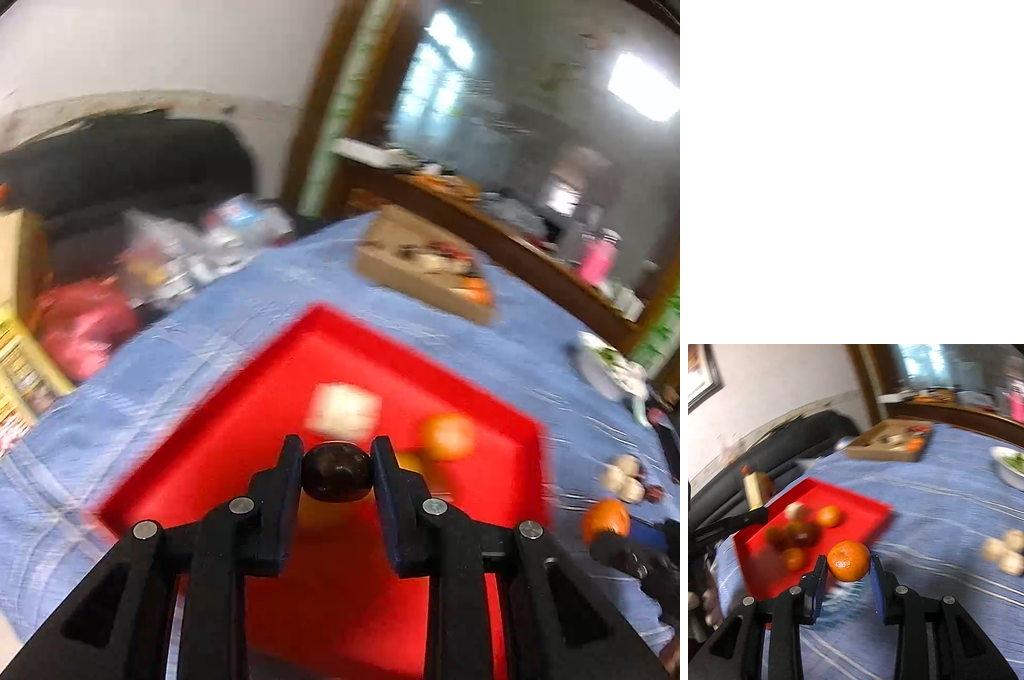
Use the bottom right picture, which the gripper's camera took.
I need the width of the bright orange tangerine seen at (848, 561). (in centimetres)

3.1 centimetres

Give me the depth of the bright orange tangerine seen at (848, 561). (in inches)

4.2 inches

